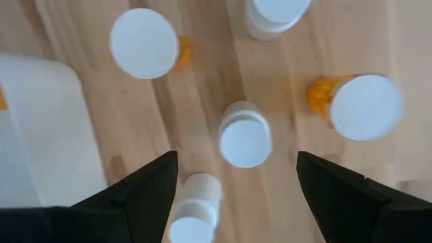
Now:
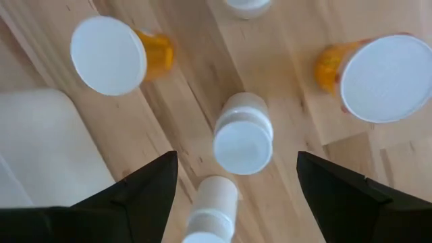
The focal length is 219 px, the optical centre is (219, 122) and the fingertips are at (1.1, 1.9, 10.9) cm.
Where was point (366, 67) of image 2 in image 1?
[353, 94]
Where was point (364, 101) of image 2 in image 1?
[348, 121]
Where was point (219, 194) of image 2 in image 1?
[206, 188]
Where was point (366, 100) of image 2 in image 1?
[349, 120]
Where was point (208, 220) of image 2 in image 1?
[197, 208]
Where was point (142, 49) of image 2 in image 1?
[176, 44]
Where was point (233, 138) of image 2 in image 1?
[240, 134]
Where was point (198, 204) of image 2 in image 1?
[186, 194]
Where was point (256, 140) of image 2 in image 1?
[260, 138]
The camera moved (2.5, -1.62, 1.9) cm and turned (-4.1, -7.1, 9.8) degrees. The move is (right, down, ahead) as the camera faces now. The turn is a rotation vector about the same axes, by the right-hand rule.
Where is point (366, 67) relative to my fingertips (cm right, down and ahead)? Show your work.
Same point in image 1: (353, 94)
Lens distortion: small
Without the rotation = (353, 94) rotated by (4.1, 7.1, -9.8) degrees = (387, 47)
Disparity in x = 387 - 366 = 21 px
Pixels from centre = 387 - 219 = 168 px
Depth = (focal length × move right - pixels from centre × move ahead) / disparity = (219 × 2.5 - 168 × 1.9) / 21 = (547.5 - 319.2) / 21 = 228.3 / 21 = 10.9 cm
Right of the camera = (x - centre x) × depth / focal length = (366 - 219) × 10.9 / 219 = 7.3 cm
Down from the camera = (y - centre y) × depth / focal length = (67 - 122) × 10.9 / 219 = -2.7 cm
Offset = (right, down, depth) - fingertips = (7.3, -2.7, 10.9) - (1.1, 1.9, 10.9) = (6.2, -4.6, 0.0) cm
Between the fingers? no
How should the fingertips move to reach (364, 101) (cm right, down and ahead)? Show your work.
Same point in image 1: (348, 121)
Lens distortion: small
Without the rotation = (348, 121) rotated by (4.1, 7.1, -9.8) degrees = (385, 78)
Disparity in y = 78 - 101 = -23 px
Pixels from centre = 78 - 122 = -44 px
Depth = (focal length × move down - pixels from centre × move ahead) / disparity = (219 × (-1.62) - (-44) × 1.9) / (-23) = (-354.78 - (-83.6)) / (-23) = -271.18 / (-23) = 11.8 cm
Right of the camera = (x - centre x) × depth / focal length = (364 - 219) × 11.8 / 219 = 7.8 cm
Down from the camera = (y - centre y) × depth / focal length = (101 - 122) × 11.8 / 219 = -1.1 cm
Offset = (right, down, depth) - fingertips = (7.8, -1.1, 11.8) - (1.1, 1.9, 10.9) = (6.7, -3.0, 0.9) cm
Between the fingers? no
